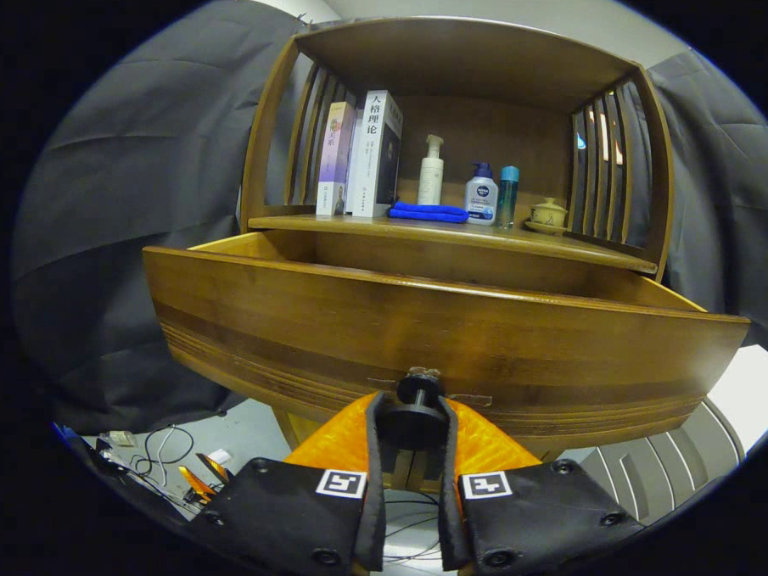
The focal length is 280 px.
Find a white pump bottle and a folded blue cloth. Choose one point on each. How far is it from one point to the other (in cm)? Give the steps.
White pump bottle: pixel (431, 173), depth ≈ 47.6 cm
Folded blue cloth: pixel (428, 213), depth ≈ 44.3 cm
Gap in the image plane ≈ 10.4 cm
Depth gap = 47.6 - 44.3 = 3.3 cm
Straight-line distance = √(gap in the image plane² + depth gap²) = √(10.4² + 3.3²) = 10.9 cm
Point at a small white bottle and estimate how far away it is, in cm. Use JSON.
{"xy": [480, 196], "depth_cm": 46.9}
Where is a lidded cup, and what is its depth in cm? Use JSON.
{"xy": [548, 215], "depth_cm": 47.2}
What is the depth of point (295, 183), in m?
0.42
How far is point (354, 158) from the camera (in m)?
0.42
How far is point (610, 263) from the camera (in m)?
0.26
